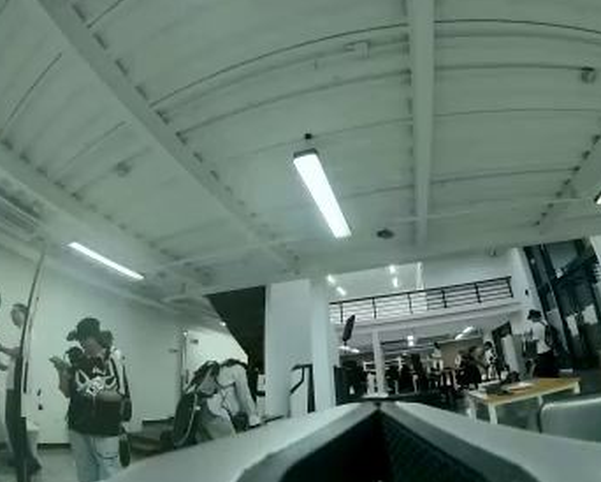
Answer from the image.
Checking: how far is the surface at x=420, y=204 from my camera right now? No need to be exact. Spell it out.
Two hundred forty-three centimetres

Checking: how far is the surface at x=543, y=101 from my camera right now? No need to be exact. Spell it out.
One hundred thirty-nine centimetres

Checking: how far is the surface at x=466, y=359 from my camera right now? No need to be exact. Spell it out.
Four hundred forty-eight centimetres

